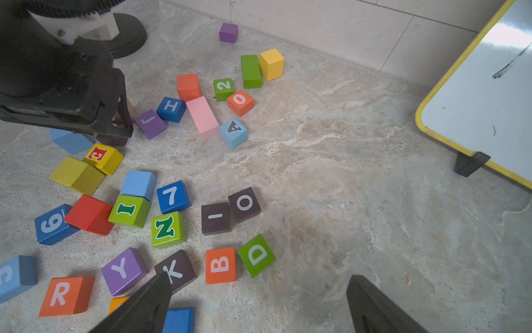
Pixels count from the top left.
Must the end effector translate rightward to align with the plain yellow block at [76, 174]?
A. No
B. Yes
Answer:
A.
Must the end effector translate rightward to align with the pink block at [202, 116]?
A. No
B. Yes
Answer:
A.
Determine if the end effector, advanced 50 centimetres along its pointing direction, would still be short of the pink block at [202, 116].
A. Yes
B. No
Answer:
B.
